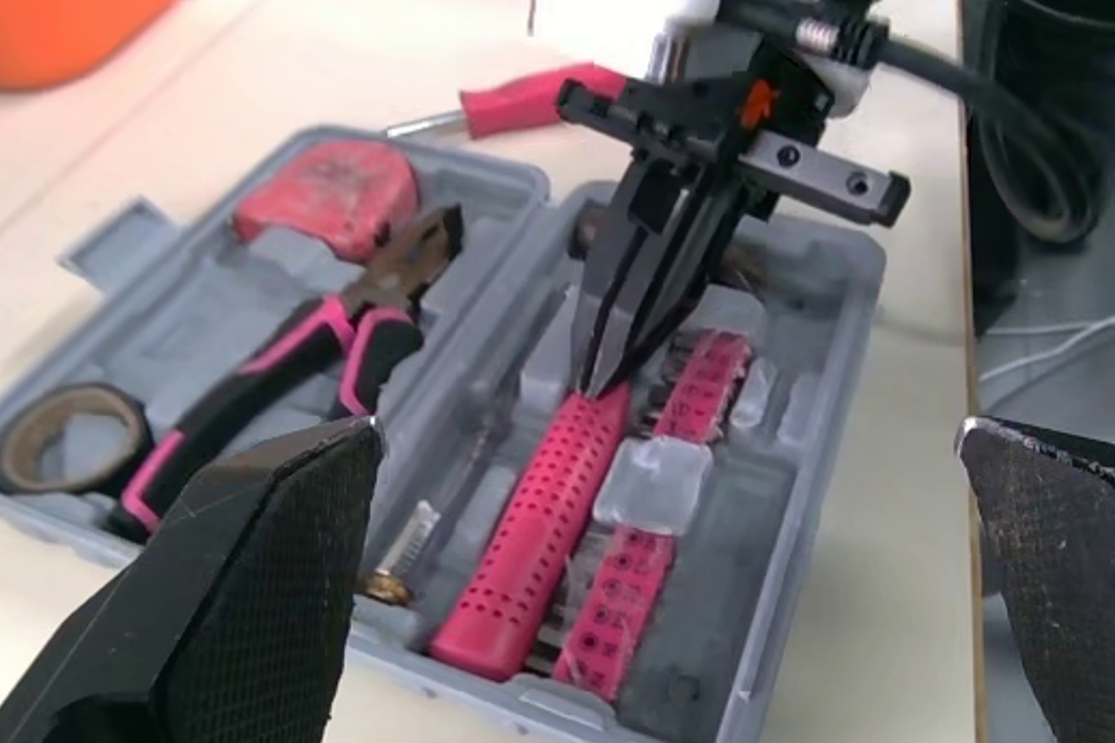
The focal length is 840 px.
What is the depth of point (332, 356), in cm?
28.1
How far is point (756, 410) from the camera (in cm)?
26.0
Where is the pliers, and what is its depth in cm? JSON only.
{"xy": [362, 321], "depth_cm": 28.0}
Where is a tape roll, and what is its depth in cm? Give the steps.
Position in the image: (18, 468)
Edge pixels: (3, 438), (152, 441)
Size in the image = √((152 - 3)² + (441 - 438)²) = 149 px
Actual size ≈ 4.3 cm
Distance from the camera = focal length · actual size / size in the image = 840 · 4.3 / 149 = 24.2 cm
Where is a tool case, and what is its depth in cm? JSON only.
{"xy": [194, 293], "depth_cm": 29.8}
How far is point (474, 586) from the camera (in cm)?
21.4
